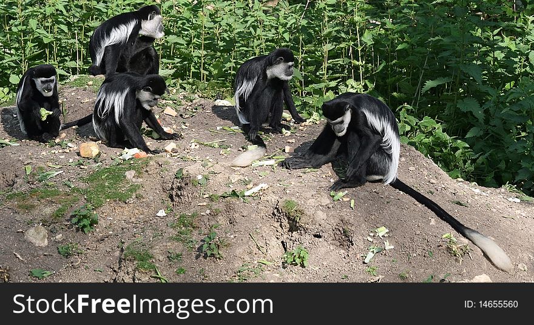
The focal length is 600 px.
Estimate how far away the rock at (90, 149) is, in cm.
532.8
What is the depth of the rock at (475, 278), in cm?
399.0
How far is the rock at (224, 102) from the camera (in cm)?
683.6
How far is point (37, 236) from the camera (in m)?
4.367
